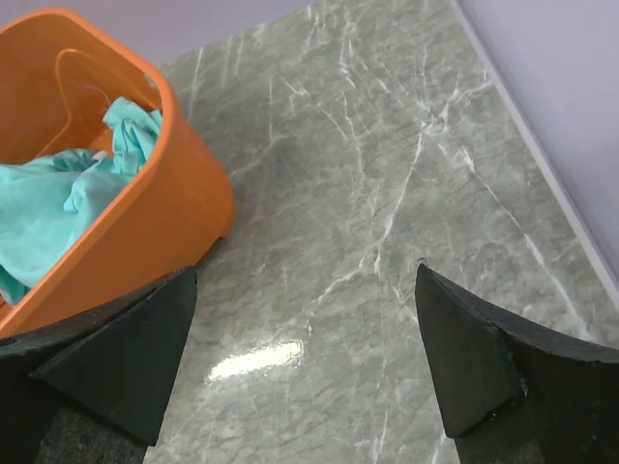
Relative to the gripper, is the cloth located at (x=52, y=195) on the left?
Yes

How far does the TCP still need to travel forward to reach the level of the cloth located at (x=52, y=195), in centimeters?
20.5 centimeters

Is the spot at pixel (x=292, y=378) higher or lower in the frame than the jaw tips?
Lower

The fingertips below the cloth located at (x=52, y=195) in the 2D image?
Yes

